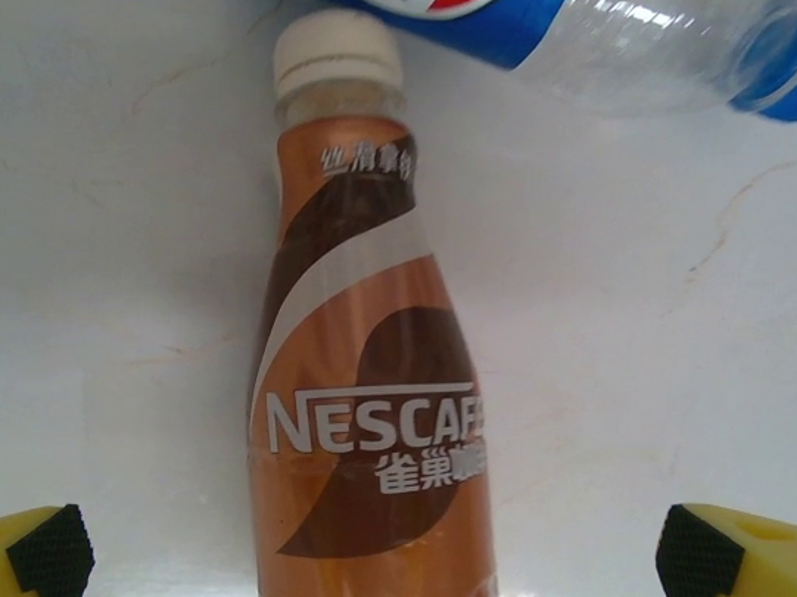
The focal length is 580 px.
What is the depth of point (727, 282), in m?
0.197
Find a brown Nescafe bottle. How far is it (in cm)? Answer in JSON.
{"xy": [377, 584], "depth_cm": 11.0}
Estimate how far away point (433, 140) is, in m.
0.172
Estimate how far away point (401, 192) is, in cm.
13.4
